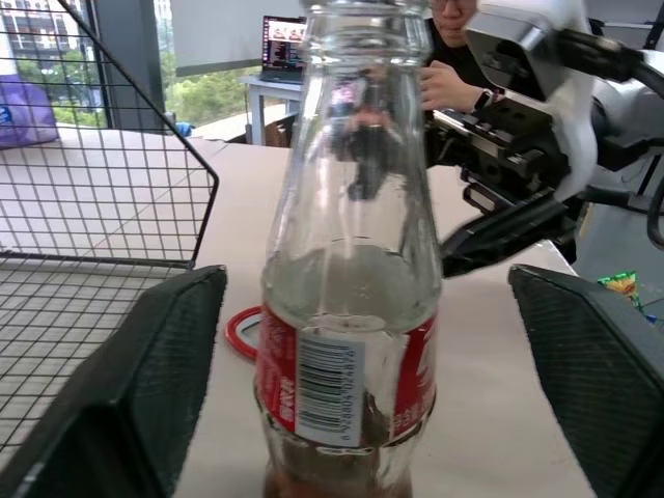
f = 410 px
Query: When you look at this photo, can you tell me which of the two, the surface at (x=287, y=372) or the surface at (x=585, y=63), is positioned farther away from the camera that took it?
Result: the surface at (x=585, y=63)
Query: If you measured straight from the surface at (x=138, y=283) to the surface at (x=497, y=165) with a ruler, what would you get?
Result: 23.3 centimetres
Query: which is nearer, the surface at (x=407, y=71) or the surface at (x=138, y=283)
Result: the surface at (x=407, y=71)
